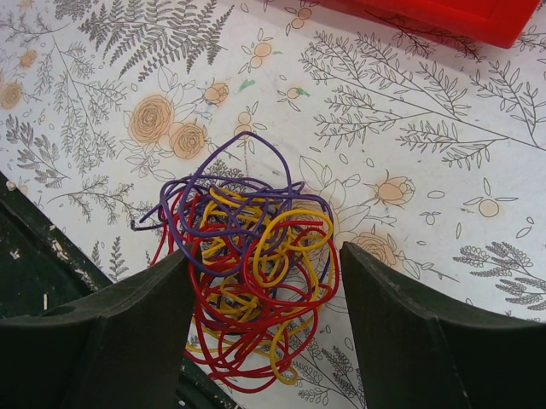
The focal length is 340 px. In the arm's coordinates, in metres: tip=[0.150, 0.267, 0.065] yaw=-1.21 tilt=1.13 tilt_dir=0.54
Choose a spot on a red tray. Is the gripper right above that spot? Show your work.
Red tray: at (493, 21)
Going straight down, the gripper lands at: (287, 255)
Offset right in the picture ≈ 0.103 m
Offset up in the picture ≈ 0.104 m
Picture right, in the arm's axes = (cos(yaw), sin(yaw)) = (cos(-1.21), sin(-1.21)) = (0.353, -0.936)
Picture up, in the arm's axes = (-sin(yaw), cos(yaw)) = (0.936, 0.353)
Move = offset right × picture right + offset up × picture up = 0.103 × (0.353, -0.936) + 0.104 × (0.936, 0.353) = (0.134, -0.060) m
Target = tip + move = (0.150, 0.267) + (0.134, -0.060) = (0.284, 0.207) m
Length of the move = √(0.134² + (-0.060)²) = 0.147 m
Lined up (within 0.02 m)? 0.147 ≥ 0.02, so no
